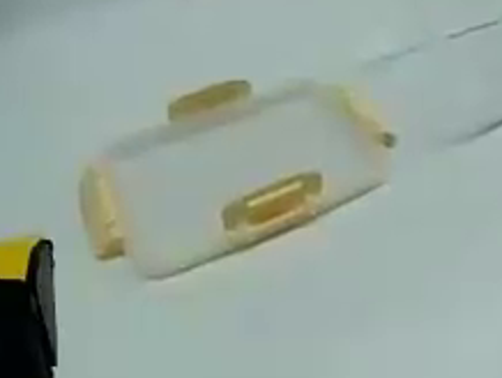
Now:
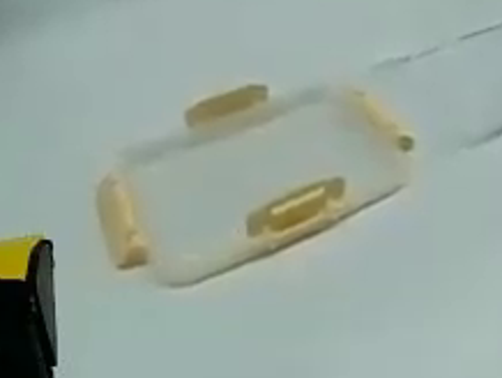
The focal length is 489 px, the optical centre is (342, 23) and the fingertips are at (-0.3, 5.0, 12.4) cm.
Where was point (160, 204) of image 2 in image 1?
[140, 197]
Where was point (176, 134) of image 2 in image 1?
[158, 128]
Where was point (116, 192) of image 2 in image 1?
[98, 185]
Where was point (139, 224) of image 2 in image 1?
[119, 216]
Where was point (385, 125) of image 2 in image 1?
[367, 122]
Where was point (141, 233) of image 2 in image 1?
[120, 225]
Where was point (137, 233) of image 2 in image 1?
[115, 225]
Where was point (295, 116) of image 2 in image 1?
[277, 111]
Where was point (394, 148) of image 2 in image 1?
[376, 144]
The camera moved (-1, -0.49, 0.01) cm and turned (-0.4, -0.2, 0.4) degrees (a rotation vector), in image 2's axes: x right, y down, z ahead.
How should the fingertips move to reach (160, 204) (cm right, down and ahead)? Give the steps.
Match in image 1: (140, 197)
Lens distortion: too large to triangulate
Depth ~ 27.3 cm
Right of the camera ~ -11.3 cm
Down from the camera ~ 11.2 cm
From the fingertips = (right, down, depth) - fingertips = (-11.3, 11.2, 27.3) - (-0.3, 5.0, 12.4) = (-11.0, 6.2, 14.9) cm
Between the fingers? no
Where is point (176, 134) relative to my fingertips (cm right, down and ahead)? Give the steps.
Match in image 1: (158, 128)
Lens distortion: too large to triangulate
Depth ~ 32.7 cm
Right of the camera ~ -11.8 cm
Down from the camera ~ 7.9 cm
From the fingertips = (right, down, depth) - fingertips = (-11.8, 7.9, 32.7) - (-0.3, 5.0, 12.4) = (-11.5, 2.9, 20.3) cm
Between the fingers? no
